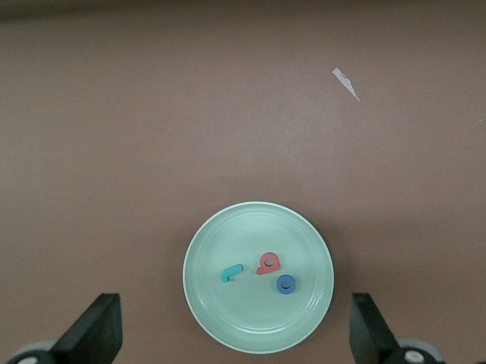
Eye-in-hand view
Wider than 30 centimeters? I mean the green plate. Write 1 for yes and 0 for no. 0
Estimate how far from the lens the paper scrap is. 52.7 centimeters.
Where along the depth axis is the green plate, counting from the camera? 52.1 centimeters.
